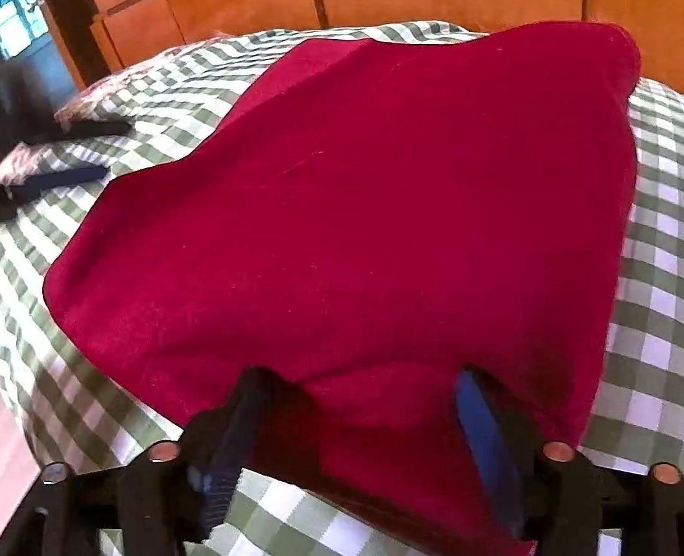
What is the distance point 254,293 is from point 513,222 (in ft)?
0.30

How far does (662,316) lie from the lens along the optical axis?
0.14m

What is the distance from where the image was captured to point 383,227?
13.8cm

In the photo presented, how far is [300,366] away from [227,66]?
47.5 centimetres

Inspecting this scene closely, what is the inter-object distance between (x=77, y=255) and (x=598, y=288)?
0.694ft

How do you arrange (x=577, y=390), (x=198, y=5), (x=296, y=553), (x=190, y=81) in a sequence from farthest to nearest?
1. (x=198, y=5)
2. (x=190, y=81)
3. (x=296, y=553)
4. (x=577, y=390)

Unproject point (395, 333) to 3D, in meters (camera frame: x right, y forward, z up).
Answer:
(0.016, 0.118, -0.017)

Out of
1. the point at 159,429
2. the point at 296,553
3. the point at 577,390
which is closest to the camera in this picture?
the point at 577,390

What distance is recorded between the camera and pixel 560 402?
105 mm

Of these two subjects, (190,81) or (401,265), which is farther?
(190,81)

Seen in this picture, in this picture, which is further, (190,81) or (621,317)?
(190,81)

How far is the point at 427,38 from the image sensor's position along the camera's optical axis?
38.0cm

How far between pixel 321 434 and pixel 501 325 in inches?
2.51

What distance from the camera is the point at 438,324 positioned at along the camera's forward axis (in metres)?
0.12

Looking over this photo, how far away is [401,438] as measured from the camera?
107 millimetres

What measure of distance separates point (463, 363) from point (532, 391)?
0.078 feet

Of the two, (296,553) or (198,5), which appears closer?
(296,553)

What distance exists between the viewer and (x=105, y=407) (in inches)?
7.44

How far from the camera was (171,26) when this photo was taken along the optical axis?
655 millimetres

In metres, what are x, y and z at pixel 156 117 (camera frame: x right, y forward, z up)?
(-0.221, 0.410, 0.190)

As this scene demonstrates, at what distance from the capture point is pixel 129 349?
0.427 ft

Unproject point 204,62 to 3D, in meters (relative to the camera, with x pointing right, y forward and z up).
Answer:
(-0.205, 0.502, 0.317)
